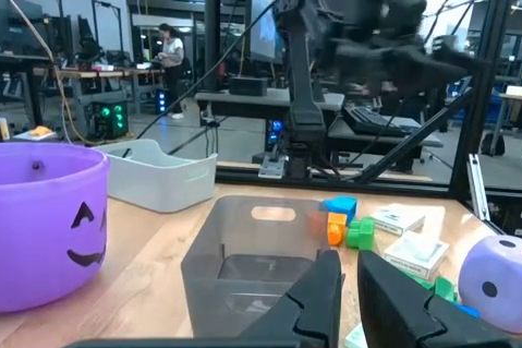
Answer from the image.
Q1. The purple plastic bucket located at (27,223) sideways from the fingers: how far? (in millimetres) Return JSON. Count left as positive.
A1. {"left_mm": 251}

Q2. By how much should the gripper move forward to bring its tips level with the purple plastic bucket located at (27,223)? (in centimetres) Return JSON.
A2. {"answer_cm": 17.2}

